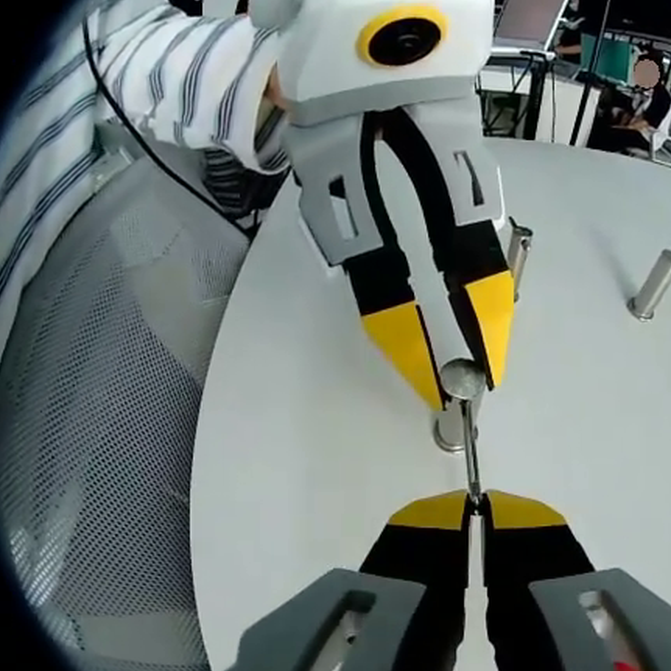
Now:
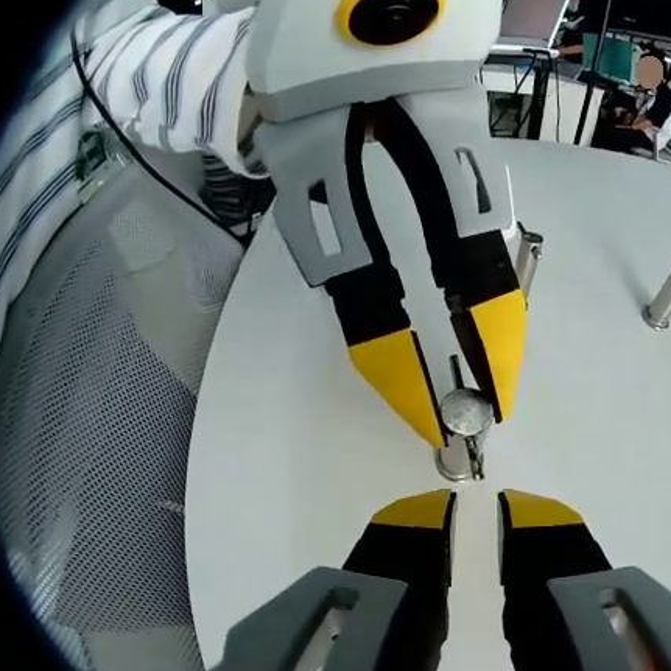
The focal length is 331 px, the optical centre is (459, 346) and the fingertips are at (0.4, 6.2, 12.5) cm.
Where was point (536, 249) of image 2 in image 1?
[526, 242]
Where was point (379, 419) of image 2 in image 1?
[383, 390]
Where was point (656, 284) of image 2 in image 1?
[641, 277]
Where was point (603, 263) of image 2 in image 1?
[593, 256]
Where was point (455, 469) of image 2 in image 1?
[452, 441]
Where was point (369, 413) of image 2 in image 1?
[375, 385]
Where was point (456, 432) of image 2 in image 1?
[453, 397]
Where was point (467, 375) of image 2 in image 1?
[463, 347]
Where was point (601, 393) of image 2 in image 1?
[587, 376]
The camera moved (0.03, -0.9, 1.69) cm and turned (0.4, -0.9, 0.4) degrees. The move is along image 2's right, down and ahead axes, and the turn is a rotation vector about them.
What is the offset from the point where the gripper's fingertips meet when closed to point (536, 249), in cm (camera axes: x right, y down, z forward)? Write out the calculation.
In image 1: (526, 242)
Lens distortion: small
Without the rotation = (526, 242) rotated by (-0.4, 0.9, -0.4) degrees = (531, 244)
Disparity in x = 531 - 536 = -5 px, too small to triangulate
Depth by eye ≈ 18.9 cm
Right of the camera ≈ 4.6 cm
Down from the camera ≈ -5.8 cm
From the fingertips = (right, down, depth) - fingertips = (4.6, -5.8, 18.9) - (0.4, 6.2, 12.5) = (4.2, -12.0, 6.4) cm
Would closing now pinch that exact spot? no
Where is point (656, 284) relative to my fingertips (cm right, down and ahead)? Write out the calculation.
In image 1: (641, 277)
Lens distortion: too large to triangulate
Depth by eye ≈ 27.3 cm
Right of the camera ≈ 18.8 cm
Down from the camera ≈ -6.0 cm
From the fingertips = (right, down, depth) - fingertips = (18.8, -6.0, 27.3) - (0.4, 6.2, 12.5) = (18.4, -12.2, 14.8) cm
Would closing now pinch that exact spot? no
